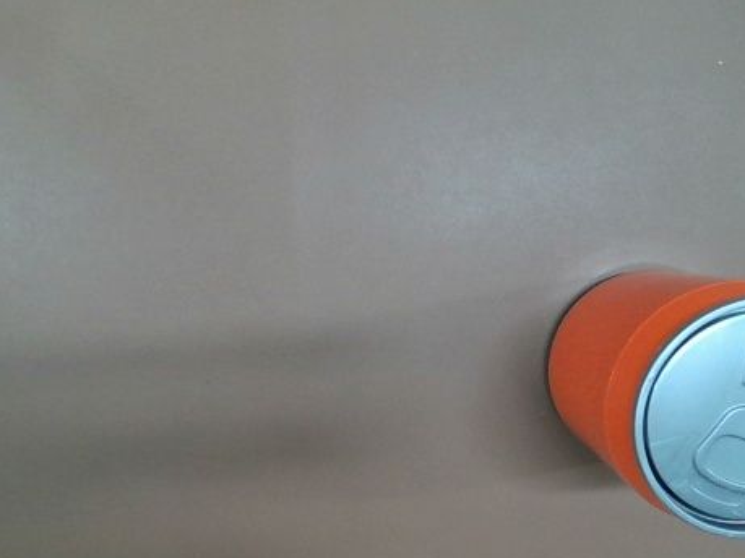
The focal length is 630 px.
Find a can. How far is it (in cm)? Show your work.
Pixel: (727, 394)
Opposite edges: (701, 528), (728, 279)
Apparent size = √((728 − 701)² + (528 − 279)²) = 250 px
Physical size ≈ 17.1 cm
Depth = focal length × physical size / apparent size = 630 × 17.1 / 250 = 43.1 cm
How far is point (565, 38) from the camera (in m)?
0.56
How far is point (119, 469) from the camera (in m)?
0.65
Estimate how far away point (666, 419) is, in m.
0.42
